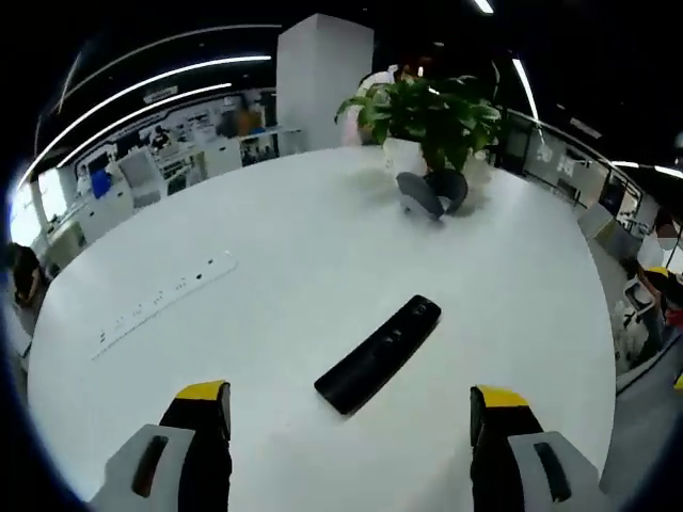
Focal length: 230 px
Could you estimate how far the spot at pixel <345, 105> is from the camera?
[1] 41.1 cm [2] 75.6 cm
[1] 41.1 cm
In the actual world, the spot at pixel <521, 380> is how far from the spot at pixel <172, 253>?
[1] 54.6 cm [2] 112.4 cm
[1] 54.6 cm
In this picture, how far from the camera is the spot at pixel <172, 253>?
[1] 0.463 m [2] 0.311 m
[2] 0.311 m
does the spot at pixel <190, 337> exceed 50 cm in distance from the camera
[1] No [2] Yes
[1] No
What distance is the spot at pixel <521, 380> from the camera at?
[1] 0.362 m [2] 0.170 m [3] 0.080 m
[2] 0.170 m
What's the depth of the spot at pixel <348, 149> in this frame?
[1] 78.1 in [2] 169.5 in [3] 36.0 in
[3] 36.0 in
